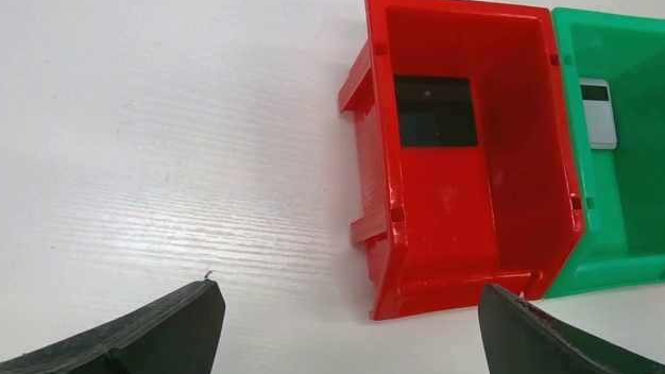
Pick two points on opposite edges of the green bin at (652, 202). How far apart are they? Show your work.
Actual size ≈ 18.2 cm
Edge pixels: (638, 284), (645, 18)
Apparent size = √((645 - 638)² + (284 - 18)²) = 266 px
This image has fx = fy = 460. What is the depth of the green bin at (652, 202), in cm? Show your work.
Depth = focal length × actual size / apparent size = 460 × 18.2 / 266 = 31.5 cm
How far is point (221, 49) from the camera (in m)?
0.30
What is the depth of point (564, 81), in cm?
27.8
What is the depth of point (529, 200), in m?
0.30
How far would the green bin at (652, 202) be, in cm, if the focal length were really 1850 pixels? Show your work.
Depth = focal length × actual size / apparent size = 1850 × 18.2 / 266 = 126.6 cm
